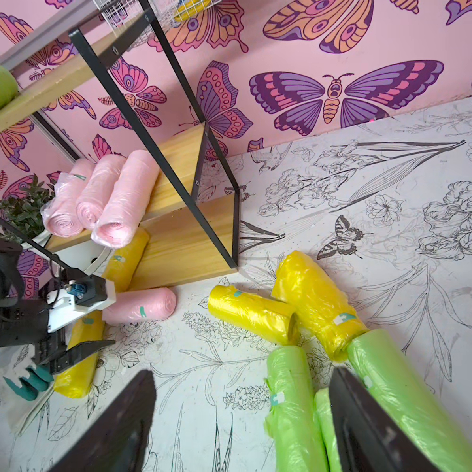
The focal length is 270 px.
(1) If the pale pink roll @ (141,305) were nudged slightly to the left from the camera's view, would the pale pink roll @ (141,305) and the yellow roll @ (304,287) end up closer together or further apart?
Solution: further apart
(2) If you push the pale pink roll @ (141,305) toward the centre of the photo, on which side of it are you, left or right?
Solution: left
